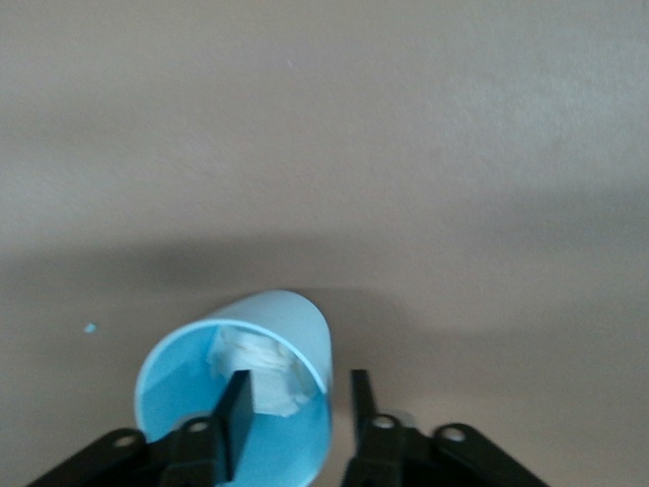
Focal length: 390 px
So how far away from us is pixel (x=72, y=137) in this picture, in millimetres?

222 mm.

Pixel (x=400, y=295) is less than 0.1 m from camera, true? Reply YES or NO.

NO

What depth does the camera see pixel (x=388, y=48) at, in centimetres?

Approximately 19.5 cm.

